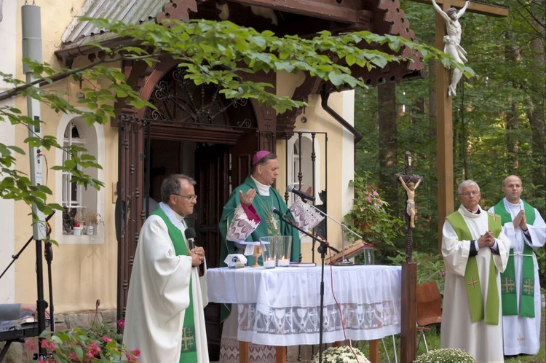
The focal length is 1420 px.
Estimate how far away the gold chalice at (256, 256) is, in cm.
1354.0
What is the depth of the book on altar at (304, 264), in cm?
1392.1
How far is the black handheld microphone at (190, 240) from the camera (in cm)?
1084.1
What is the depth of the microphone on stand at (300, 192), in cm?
1303.6
